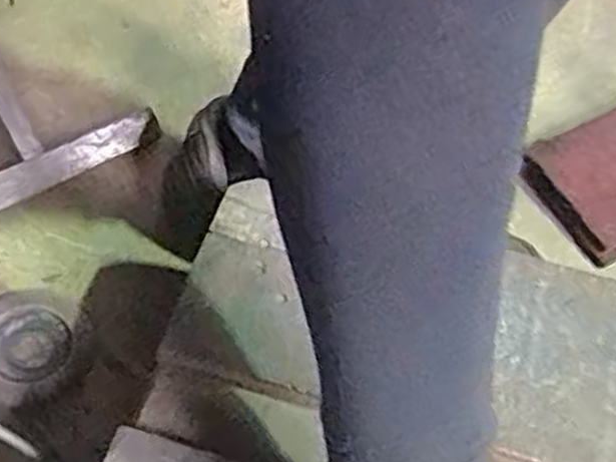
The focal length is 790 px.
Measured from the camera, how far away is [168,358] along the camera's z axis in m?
0.426

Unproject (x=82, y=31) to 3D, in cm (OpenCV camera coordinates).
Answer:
(-20.8, -18.3, 74.8)

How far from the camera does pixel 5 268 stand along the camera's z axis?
1.954ft

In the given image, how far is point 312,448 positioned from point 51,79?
0.428 metres

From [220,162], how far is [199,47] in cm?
22.8

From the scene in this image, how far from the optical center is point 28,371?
0.551m

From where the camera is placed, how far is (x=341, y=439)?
0.924 ft

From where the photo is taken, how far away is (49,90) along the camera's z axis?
0.682 m

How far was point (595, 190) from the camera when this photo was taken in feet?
2.145

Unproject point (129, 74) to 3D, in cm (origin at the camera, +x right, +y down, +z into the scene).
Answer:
(-16.1, -14.0, 72.7)

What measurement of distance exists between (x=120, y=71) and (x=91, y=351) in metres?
0.281

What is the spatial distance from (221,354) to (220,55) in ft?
1.258

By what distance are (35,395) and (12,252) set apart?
0.120 metres

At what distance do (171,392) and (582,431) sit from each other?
0.721 feet

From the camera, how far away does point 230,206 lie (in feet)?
1.552

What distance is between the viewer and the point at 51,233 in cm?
61.2

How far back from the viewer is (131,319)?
58.0cm

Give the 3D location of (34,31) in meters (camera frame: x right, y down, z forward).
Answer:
(-0.248, -0.179, 0.733)
